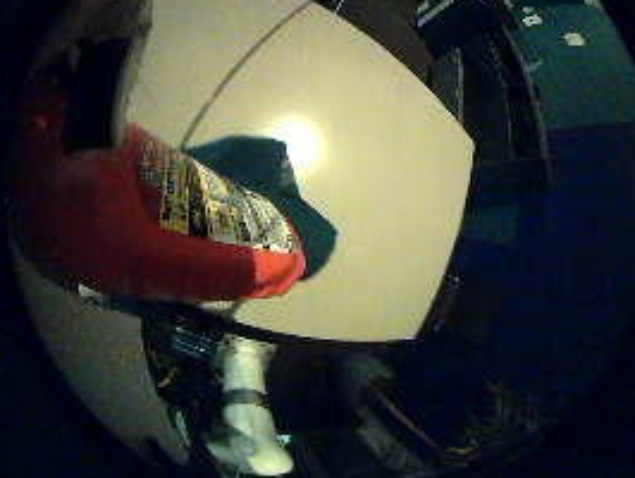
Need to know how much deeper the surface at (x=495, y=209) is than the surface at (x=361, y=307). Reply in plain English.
About 54.4 cm further away.
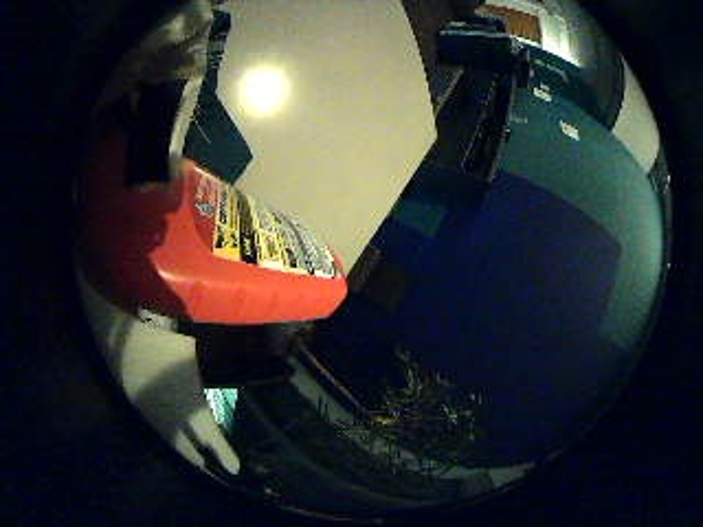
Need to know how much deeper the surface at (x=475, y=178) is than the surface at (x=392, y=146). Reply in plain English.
About 42.7 cm further away.
